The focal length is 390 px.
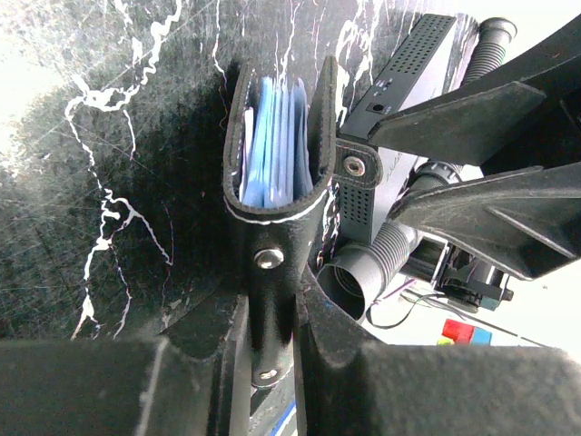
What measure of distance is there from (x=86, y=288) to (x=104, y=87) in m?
0.053

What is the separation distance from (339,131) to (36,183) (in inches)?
6.86

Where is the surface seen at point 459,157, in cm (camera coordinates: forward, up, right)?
(21.0, 3.2, 9.0)

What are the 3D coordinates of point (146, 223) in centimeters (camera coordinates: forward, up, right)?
(11.7, -0.2, -4.4)

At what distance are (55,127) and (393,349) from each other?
8.4cm

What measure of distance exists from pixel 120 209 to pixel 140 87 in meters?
0.033

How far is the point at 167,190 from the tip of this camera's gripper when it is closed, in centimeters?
5.0

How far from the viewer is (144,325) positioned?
132 millimetres

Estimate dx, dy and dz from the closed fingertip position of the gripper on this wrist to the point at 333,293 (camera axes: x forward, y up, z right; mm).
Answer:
(128, -34, 37)

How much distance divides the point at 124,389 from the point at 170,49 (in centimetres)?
9.6

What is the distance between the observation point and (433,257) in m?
0.513

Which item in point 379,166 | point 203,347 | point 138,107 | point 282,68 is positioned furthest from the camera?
point 379,166

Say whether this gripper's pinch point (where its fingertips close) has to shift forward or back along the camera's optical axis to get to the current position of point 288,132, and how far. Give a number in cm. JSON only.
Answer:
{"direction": "back", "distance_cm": 3.2}

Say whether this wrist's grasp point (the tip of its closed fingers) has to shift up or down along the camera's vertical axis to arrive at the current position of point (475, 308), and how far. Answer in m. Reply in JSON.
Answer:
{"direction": "down", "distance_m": 0.092}

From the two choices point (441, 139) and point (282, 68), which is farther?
point (441, 139)

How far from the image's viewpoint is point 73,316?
0.104 m

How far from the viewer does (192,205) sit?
134mm

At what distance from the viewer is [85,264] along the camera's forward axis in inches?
4.03

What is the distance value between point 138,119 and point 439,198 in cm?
11.5

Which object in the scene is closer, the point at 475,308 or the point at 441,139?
the point at 441,139

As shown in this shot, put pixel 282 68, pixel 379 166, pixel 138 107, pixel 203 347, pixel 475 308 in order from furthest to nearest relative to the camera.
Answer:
1. pixel 475 308
2. pixel 379 166
3. pixel 282 68
4. pixel 138 107
5. pixel 203 347

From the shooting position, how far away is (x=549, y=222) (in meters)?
0.173

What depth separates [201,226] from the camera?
0.143 meters

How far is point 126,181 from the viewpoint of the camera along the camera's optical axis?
106 mm

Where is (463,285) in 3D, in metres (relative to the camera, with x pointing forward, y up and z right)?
(0.479, -0.082, 0.209)

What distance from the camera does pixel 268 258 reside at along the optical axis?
92 mm
